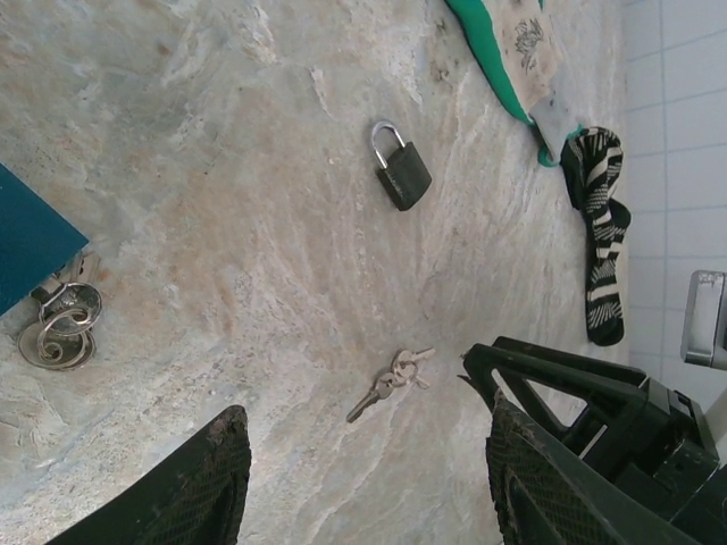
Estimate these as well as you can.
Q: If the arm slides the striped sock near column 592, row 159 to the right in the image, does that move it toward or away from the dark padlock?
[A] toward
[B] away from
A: B
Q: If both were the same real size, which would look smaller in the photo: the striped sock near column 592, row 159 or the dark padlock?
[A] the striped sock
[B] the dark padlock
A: A
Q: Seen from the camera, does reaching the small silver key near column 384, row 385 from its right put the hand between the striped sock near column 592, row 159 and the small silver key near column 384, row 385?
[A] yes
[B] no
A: A
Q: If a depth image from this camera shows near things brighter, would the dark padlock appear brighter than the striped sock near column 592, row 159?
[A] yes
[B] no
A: A
